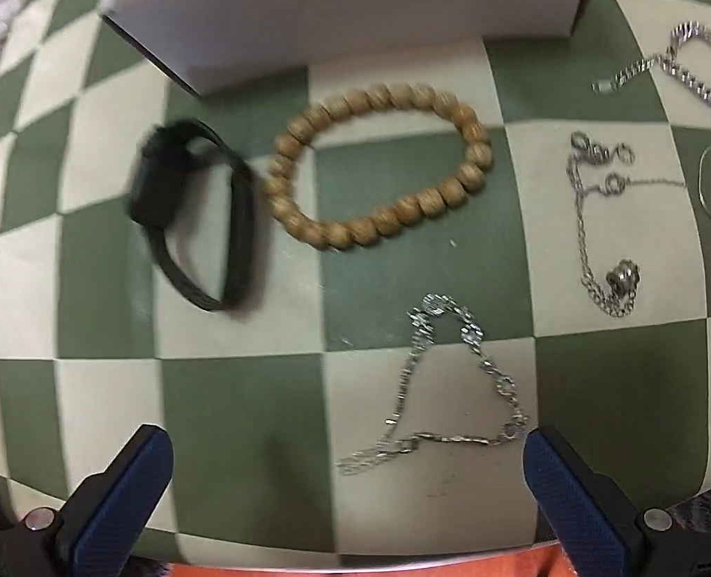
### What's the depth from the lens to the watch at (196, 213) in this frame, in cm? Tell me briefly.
17.2 cm.

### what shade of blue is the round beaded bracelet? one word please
brown

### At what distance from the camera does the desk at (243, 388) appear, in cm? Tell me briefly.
About 15.9 cm from the camera.

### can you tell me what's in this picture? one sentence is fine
a gripper's view of a checkered surface with a black watch, a wooden-looking beaded bracelet, several silvery chains and part of a pale box at the top.

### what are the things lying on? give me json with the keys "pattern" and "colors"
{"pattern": "checkered", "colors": ["green", "white"]}

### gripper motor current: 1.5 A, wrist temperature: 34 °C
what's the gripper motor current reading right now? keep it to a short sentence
the gripper motor current is 1.5 A.

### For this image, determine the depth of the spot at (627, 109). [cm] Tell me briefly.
Approximately 13.8 cm.

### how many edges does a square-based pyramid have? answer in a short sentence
a square-based pyramid has eight edges.

